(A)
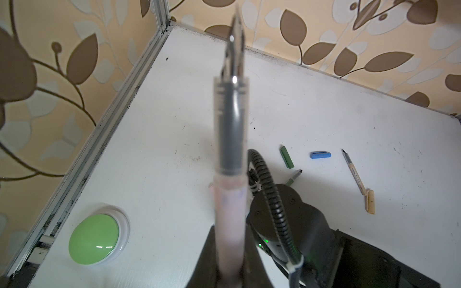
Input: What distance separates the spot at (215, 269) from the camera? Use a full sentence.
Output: Along the camera's viewing axis, the spot at (215, 269) is 2.6 inches out.
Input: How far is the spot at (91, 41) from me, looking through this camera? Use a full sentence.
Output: Judging by eye, the spot at (91, 41) is 13.5 inches from the camera.
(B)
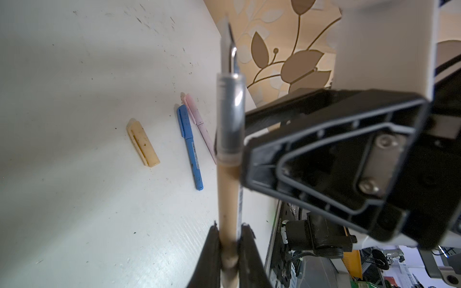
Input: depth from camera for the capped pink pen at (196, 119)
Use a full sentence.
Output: Seen from the camera, the capped pink pen at (196, 119) lies at a depth of 11.7 inches.
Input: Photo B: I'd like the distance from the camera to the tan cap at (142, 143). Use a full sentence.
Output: The range from the camera to the tan cap at (142, 143) is 7.9 inches.
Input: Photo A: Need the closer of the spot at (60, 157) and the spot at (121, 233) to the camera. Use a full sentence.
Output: When the spot at (60, 157) and the spot at (121, 233) are compared by distance to the camera, the closer is the spot at (121, 233).
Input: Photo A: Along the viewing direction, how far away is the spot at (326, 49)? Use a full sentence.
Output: The camera is separated from the spot at (326, 49) by 21.4 inches.
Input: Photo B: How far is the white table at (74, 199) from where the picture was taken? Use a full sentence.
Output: Seen from the camera, the white table at (74, 199) lies at a depth of 5.7 inches.
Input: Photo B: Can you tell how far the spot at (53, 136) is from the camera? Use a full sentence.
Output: The photo places the spot at (53, 136) at a depth of 5.8 inches.
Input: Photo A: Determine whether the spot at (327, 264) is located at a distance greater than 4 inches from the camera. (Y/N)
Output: Y.
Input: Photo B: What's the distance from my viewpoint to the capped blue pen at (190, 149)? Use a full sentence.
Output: Judging by eye, the capped blue pen at (190, 149) is 10.3 inches from the camera.
